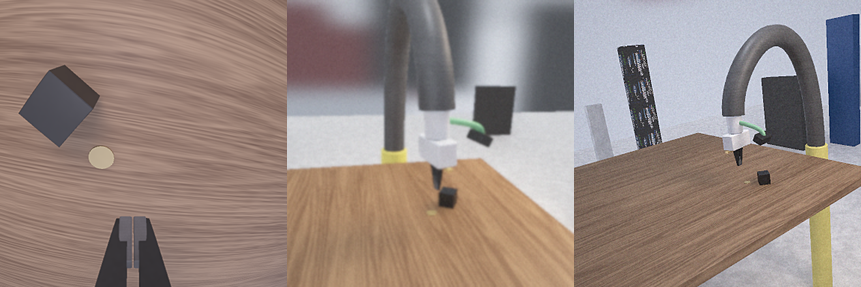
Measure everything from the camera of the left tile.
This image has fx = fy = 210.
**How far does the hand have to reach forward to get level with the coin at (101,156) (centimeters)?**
~6.9 cm

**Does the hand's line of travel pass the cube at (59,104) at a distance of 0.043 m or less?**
no

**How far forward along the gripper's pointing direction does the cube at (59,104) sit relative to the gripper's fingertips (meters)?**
~0.036 m

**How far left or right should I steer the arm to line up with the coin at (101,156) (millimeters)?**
left: 26 mm

